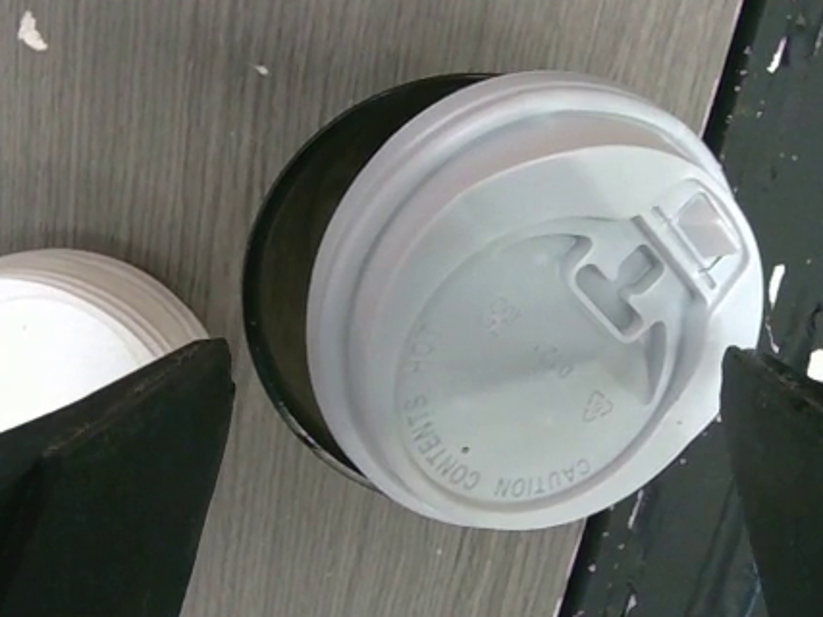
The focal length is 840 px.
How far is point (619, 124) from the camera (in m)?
0.140
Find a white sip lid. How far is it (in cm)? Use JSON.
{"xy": [536, 299], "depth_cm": 14.6}
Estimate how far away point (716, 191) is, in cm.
14.5
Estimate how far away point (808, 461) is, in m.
0.108
